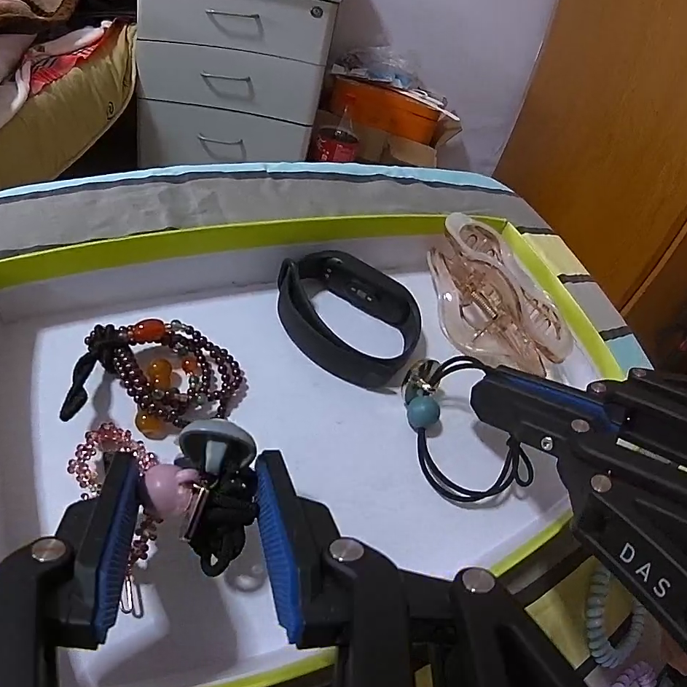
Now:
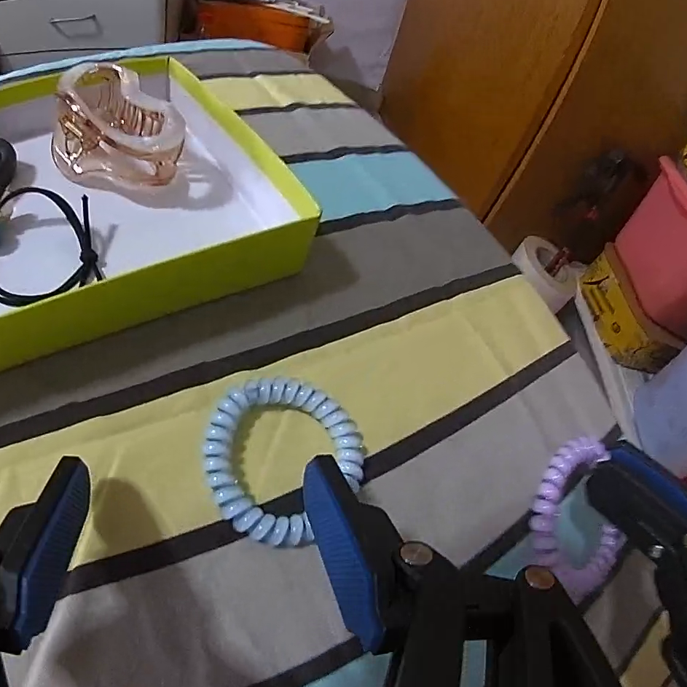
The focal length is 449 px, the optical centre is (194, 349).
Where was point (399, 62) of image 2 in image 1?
[513, 164]
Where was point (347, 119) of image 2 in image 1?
[593, 295]
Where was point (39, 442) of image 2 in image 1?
hidden
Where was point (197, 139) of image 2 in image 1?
hidden
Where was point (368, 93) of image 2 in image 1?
hidden
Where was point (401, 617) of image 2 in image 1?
on the gripper
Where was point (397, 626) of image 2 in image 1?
on the gripper
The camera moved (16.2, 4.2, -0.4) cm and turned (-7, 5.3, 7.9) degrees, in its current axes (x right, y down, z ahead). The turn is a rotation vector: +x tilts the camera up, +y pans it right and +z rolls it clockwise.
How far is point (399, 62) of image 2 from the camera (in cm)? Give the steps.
In image 1: (513, 164)
Lens distortion: too large to triangulate
Depth ≈ 97.8 cm
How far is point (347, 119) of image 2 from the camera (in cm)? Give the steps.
In image 1: (593, 295)
Lens distortion: too large to triangulate
Depth ≈ 25.1 cm
